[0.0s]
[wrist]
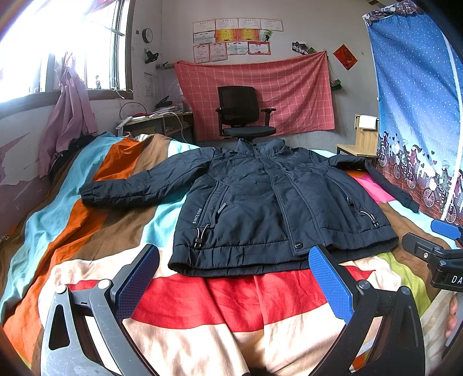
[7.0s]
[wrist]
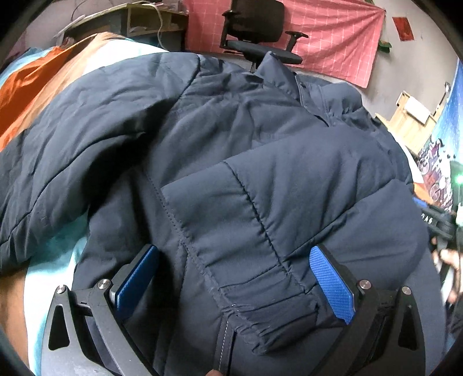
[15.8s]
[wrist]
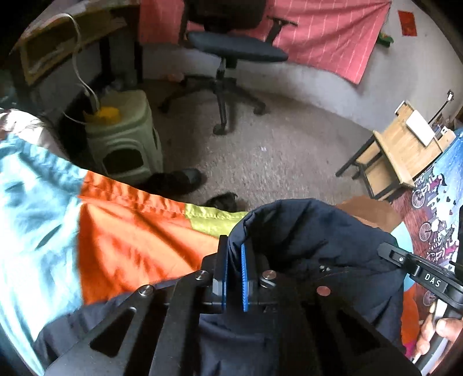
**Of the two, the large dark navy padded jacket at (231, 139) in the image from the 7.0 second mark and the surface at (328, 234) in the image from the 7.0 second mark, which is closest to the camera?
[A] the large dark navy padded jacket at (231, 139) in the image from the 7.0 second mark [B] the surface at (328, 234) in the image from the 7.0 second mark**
B

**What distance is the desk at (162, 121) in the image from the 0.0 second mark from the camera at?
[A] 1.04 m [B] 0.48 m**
A

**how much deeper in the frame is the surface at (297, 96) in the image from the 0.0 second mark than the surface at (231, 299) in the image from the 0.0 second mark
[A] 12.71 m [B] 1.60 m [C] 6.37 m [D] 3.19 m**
B

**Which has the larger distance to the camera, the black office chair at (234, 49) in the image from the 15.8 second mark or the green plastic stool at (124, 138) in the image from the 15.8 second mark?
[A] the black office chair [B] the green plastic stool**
A

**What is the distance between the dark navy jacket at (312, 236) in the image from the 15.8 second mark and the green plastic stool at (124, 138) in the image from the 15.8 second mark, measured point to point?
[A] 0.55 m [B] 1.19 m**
A

